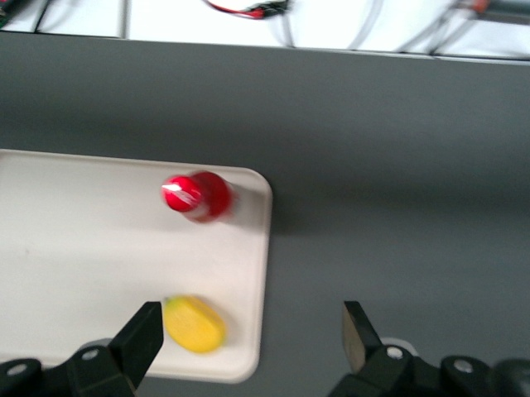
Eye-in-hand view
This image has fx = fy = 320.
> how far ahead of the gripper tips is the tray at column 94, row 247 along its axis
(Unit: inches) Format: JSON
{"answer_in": 9.6}
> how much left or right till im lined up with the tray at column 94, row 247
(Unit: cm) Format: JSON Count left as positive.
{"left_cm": 21.3}
